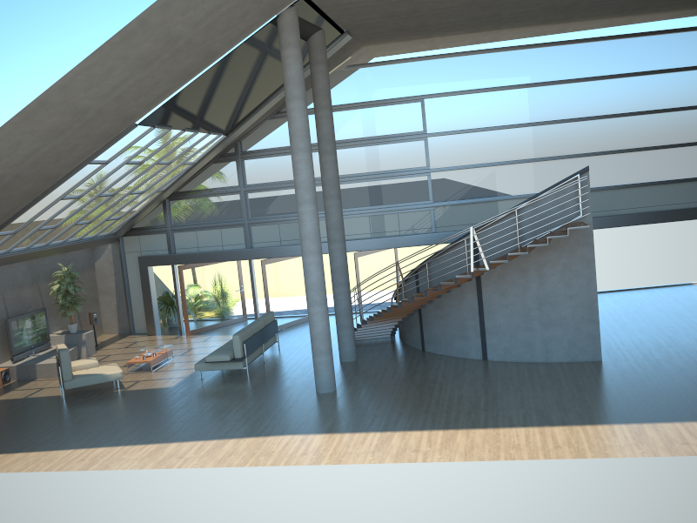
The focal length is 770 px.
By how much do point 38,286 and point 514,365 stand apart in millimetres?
12312

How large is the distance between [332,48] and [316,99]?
6.89ft

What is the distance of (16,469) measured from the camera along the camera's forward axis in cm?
1157

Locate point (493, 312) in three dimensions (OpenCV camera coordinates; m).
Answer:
(2.84, 1.00, 15.13)

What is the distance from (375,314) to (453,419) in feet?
14.3

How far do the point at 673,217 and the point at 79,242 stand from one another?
1499 cm

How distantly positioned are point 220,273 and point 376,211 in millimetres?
5207

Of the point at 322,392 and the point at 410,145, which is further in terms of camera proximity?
the point at 410,145

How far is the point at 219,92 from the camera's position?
1547cm

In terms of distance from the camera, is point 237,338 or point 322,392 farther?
point 237,338

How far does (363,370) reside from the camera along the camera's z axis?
15.6 m

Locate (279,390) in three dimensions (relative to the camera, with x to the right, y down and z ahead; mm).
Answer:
(-1306, 2444, 14646)

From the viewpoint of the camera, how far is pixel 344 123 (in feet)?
65.1

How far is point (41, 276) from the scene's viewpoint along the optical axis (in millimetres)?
19954

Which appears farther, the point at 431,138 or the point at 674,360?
the point at 431,138

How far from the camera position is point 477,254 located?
1374 centimetres

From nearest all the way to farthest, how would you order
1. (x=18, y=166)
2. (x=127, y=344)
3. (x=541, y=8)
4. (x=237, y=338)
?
(x=18, y=166)
(x=237, y=338)
(x=541, y=8)
(x=127, y=344)

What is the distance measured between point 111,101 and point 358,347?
805 centimetres

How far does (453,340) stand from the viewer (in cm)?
1587

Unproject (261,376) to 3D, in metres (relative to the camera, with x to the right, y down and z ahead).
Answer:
(-1.79, 2.37, 15.88)

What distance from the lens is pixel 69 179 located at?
14702mm

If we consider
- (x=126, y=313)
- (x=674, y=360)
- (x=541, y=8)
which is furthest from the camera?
(x=126, y=313)

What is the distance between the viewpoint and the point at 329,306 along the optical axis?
77.6 ft
